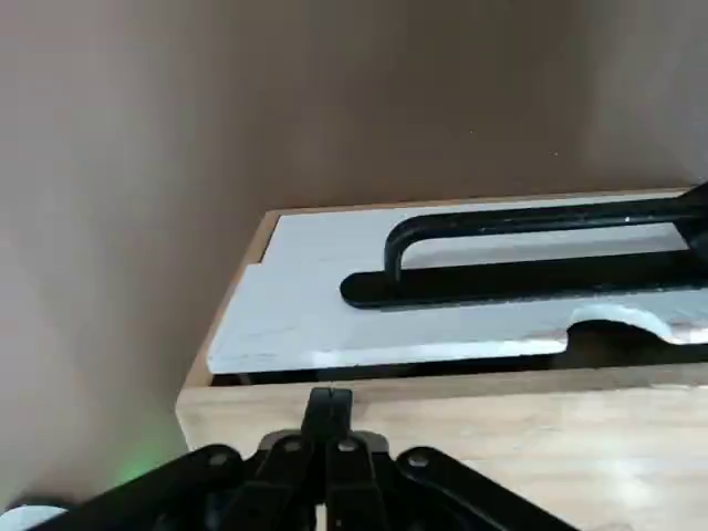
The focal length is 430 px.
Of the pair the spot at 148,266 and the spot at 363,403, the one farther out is the spot at 148,266.
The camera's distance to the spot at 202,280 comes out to 37.2 cm.
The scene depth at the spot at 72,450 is 48.6 cm.
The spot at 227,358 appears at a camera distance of 17.7 cm.
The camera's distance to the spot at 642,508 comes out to 19.2 cm.
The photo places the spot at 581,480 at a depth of 18.3 cm.
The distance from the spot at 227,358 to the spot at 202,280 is 21.3 cm.
